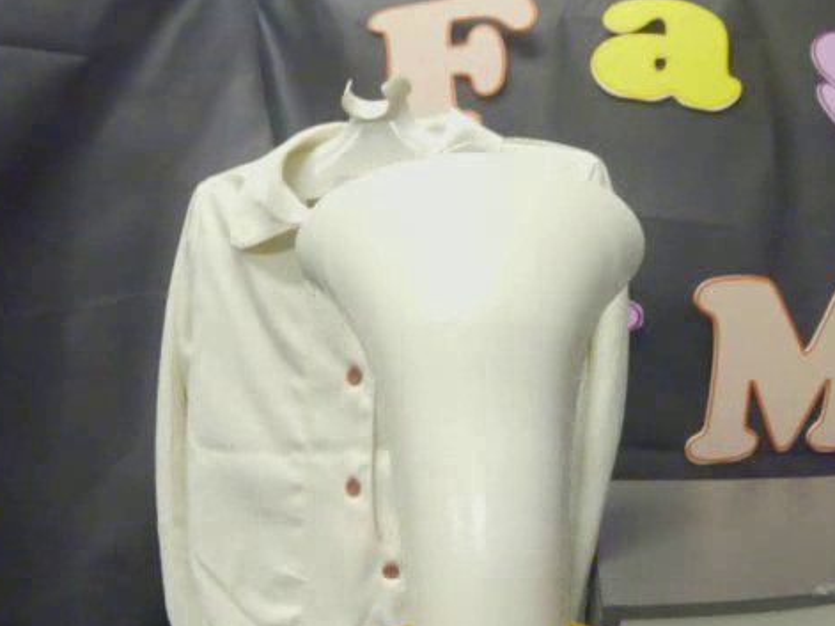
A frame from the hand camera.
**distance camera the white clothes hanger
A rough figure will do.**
The distance from the camera to the white clothes hanger is 47cm.

